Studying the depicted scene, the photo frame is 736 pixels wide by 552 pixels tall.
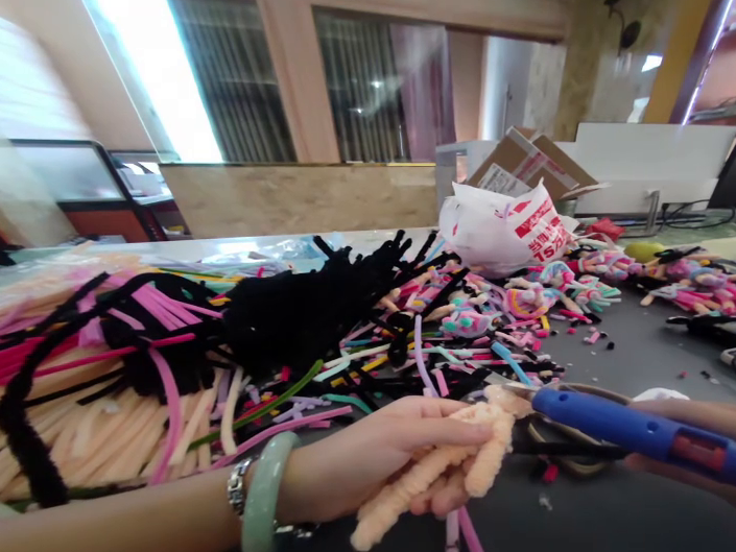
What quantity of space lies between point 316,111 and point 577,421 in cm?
244.1

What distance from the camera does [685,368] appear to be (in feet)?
0.894

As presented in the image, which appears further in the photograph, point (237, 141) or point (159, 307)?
point (237, 141)

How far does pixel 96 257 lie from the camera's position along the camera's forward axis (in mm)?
615

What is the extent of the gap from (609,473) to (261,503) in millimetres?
219

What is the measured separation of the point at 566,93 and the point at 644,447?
2.845m

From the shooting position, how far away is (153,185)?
11.316 ft

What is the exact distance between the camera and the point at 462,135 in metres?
3.752

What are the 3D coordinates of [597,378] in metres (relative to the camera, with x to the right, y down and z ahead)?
(0.234, 0.138, 0.278)

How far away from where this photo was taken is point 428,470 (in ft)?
0.519

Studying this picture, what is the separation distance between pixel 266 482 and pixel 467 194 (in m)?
0.521

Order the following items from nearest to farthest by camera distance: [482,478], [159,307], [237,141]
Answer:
1. [482,478]
2. [159,307]
3. [237,141]

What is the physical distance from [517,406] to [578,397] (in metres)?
0.042

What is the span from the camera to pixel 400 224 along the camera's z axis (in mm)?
2531

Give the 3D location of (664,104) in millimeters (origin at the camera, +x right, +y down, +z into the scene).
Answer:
(1557, -1223, 1574)

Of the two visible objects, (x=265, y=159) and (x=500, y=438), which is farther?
(x=265, y=159)

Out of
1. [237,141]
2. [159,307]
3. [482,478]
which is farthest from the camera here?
[237,141]

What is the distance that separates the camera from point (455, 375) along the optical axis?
0.308 m

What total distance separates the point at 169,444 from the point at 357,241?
711 mm

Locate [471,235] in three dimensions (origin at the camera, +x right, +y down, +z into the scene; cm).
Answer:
(16.1, -8.4, 49.6)

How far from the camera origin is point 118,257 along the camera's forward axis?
25.32 inches

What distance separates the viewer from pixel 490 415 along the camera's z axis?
0.178 meters

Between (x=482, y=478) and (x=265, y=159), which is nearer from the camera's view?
(x=482, y=478)
